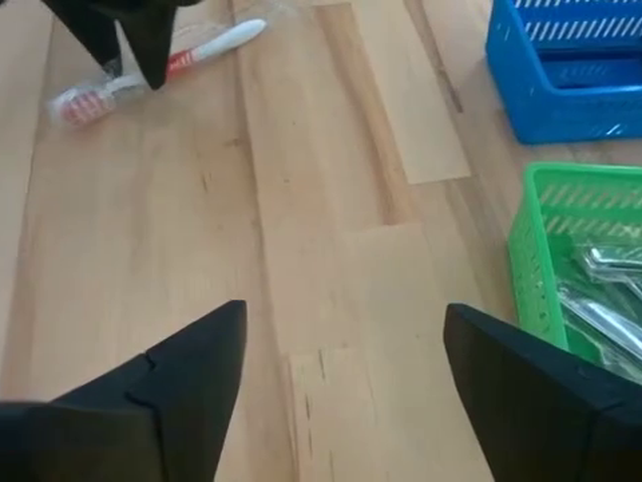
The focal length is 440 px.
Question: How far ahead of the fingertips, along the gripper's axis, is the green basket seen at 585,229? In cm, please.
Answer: Along where the gripper points, the separation between its tips and the green basket seen at 585,229 is 13.1 cm.

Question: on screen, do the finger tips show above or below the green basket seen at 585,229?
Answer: The finger tips appear below the green basket seen at 585,229 in the photo.

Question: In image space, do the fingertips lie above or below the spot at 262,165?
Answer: The fingertips appear below the spot at 262,165 in the image.

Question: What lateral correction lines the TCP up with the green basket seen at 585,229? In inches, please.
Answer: Lining my fingers up with the green basket seen at 585,229 takes a sideways move of 5.5 in right.

